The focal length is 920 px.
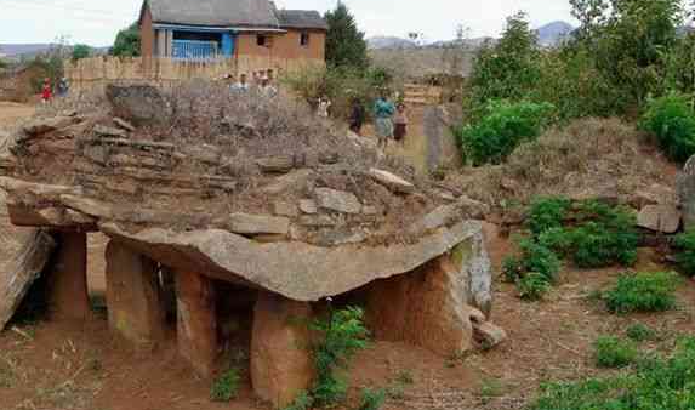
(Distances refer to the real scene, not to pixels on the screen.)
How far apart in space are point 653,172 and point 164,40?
72.6 ft

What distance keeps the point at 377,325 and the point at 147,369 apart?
1.82 meters

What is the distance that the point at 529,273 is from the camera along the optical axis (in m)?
9.44

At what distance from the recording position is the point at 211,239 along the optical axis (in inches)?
230

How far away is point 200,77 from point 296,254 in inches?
108

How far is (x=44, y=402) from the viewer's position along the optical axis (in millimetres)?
6629

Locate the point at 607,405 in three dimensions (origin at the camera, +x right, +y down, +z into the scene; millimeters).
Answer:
(1454, 1125, 5126)

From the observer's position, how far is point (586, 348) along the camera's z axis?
7588 mm

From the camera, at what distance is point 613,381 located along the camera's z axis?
592cm

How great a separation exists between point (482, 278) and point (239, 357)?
219 cm

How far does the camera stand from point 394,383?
639 cm

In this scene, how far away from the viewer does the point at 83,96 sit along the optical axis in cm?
786

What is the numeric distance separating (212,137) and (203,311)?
4.24ft

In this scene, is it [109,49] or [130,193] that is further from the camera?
[109,49]

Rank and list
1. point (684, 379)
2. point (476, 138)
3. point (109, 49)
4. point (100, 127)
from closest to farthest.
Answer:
point (684, 379) → point (100, 127) → point (476, 138) → point (109, 49)

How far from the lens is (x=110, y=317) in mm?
7733

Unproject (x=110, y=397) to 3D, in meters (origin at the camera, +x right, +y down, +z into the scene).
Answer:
(-1.73, 1.41, 6.69)

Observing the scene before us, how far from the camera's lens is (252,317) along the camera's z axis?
697 centimetres

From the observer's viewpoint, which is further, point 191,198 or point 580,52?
point 580,52

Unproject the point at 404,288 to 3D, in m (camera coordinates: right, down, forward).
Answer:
(0.44, 0.64, 7.08)

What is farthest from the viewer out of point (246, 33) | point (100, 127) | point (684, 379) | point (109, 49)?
point (109, 49)

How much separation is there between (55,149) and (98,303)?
2015 mm

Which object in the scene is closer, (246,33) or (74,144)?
(74,144)
